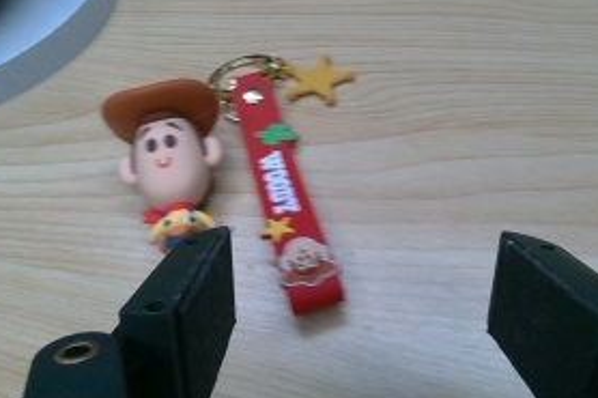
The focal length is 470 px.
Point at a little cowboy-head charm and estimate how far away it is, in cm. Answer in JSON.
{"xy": [158, 115], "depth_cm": 15.9}
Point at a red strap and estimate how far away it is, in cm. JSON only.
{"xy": [306, 263], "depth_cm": 13.7}
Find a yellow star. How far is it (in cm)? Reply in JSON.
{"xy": [317, 80], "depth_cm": 19.8}
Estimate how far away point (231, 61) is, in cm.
21.1
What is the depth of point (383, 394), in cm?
13.0
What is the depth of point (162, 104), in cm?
16.0
